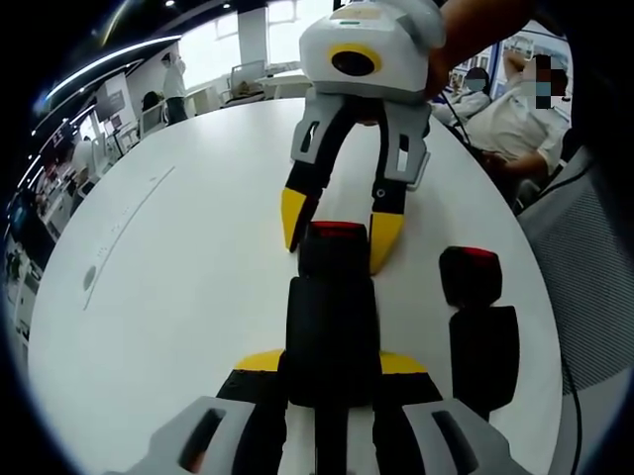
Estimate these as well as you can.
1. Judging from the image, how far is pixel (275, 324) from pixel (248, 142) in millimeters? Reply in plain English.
About 319 mm, straight-line.
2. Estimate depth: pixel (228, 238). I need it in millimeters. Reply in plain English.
It's 180 mm away.
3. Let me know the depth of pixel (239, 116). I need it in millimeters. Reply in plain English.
446 mm, roughly.
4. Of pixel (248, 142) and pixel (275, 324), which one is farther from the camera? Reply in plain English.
That would be pixel (248, 142).
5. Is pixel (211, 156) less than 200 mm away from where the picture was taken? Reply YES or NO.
NO
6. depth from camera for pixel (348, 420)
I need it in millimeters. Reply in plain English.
95 mm, roughly.
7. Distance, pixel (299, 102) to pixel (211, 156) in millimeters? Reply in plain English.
I'd say 369 mm.
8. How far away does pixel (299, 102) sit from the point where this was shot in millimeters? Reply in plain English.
Close to 499 mm.
